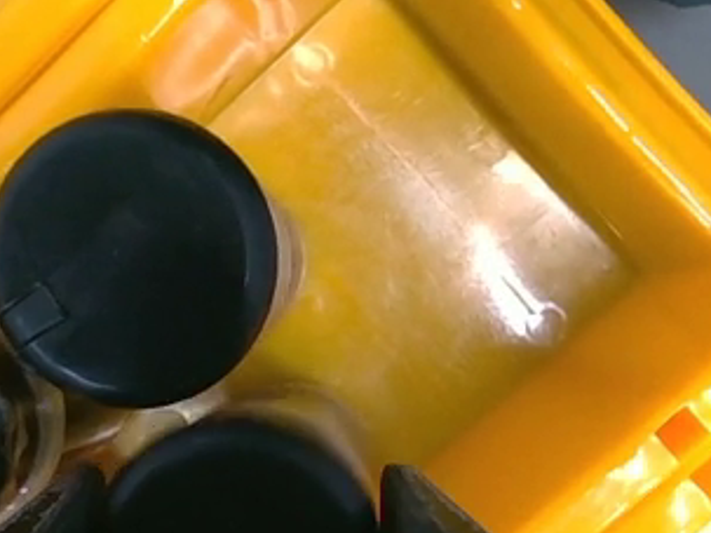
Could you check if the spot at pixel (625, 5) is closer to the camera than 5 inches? No.
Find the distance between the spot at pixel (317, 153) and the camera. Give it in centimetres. Maybe 22.8 centimetres.
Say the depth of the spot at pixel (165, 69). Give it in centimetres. Approximately 16.8 centimetres.
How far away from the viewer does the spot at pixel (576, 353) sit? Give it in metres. About 0.220 metres.
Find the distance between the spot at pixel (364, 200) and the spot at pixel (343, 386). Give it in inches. That's roughly 1.8 inches.
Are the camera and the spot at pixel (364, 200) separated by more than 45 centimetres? No.
